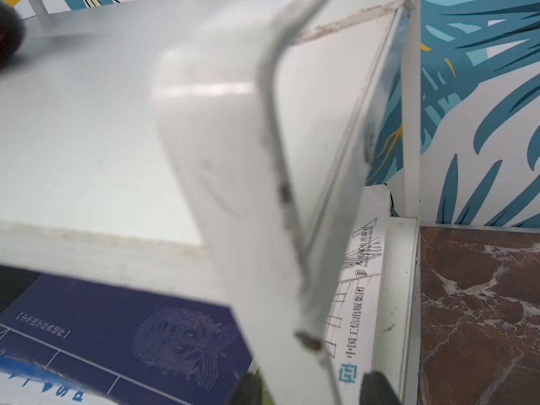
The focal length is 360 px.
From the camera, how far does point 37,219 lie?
0.07m

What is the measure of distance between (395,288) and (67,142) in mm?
209

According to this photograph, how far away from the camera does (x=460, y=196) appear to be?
0.49 m

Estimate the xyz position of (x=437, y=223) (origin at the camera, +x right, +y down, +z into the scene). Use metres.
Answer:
(0.257, 0.029, 0.532)

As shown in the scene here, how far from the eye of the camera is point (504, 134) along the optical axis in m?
0.42

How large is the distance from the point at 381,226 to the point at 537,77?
0.29m

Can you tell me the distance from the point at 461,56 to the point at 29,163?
432mm

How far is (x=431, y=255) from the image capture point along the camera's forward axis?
46.9 cm

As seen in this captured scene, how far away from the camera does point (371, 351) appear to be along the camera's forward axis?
0.660ft

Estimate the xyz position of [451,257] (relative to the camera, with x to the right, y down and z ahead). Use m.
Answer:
(0.240, 0.066, 0.459)

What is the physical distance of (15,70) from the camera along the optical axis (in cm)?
16.2

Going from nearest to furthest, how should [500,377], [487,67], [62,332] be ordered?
[62,332]
[500,377]
[487,67]

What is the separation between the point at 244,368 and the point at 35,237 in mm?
145

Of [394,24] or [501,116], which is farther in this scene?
[501,116]

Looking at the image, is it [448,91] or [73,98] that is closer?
[73,98]

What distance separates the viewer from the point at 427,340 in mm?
391

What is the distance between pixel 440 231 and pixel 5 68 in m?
0.49

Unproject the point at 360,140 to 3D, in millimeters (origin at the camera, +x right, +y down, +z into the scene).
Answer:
(18, -11, 69)

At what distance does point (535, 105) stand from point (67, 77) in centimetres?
46.4

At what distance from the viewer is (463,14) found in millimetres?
364

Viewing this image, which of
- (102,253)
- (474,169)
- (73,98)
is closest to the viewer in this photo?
(102,253)

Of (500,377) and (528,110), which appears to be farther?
(528,110)

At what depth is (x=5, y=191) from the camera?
0.08 metres
